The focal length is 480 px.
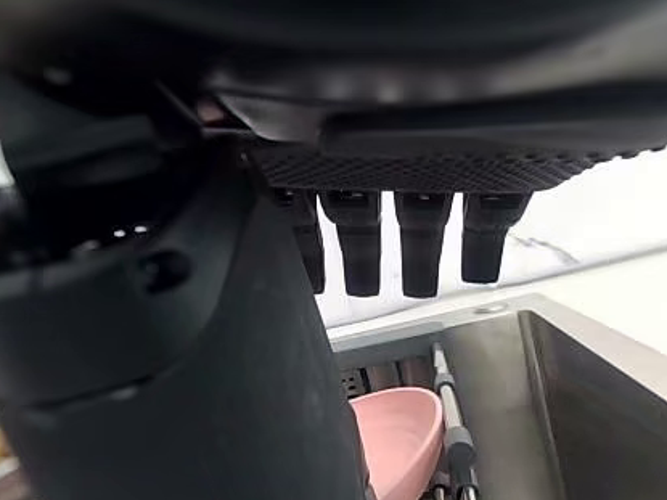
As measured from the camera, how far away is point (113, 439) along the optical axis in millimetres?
55

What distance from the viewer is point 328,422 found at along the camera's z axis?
0.073 metres

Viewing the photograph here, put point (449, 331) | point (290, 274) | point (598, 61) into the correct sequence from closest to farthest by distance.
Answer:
point (598, 61) < point (290, 274) < point (449, 331)

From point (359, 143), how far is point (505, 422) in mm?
384

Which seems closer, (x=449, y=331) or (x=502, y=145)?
(x=502, y=145)

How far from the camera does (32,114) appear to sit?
0.182 feet

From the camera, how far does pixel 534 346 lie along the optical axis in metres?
0.366

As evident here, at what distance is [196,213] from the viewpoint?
0.056m

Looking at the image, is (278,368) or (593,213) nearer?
(278,368)

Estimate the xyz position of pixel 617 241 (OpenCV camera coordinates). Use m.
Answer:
(0.309, -0.008, 0.491)

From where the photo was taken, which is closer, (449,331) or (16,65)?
(16,65)

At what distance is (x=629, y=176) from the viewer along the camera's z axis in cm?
48.3

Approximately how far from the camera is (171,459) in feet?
0.188

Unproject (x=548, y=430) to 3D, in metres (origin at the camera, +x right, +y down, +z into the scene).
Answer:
(0.170, 0.143, 0.367)

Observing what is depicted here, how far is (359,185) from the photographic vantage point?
0.279 ft

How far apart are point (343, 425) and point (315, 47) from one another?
0.187ft

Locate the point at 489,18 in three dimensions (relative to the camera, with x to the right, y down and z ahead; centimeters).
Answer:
(1.5, -2.2, 4.5)

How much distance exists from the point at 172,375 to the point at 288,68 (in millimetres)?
34

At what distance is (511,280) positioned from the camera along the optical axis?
20.45 inches

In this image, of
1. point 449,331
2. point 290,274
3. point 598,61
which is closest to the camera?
point 598,61

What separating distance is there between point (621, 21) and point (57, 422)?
69 mm

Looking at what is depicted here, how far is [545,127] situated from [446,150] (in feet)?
0.043

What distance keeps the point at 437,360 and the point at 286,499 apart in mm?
314
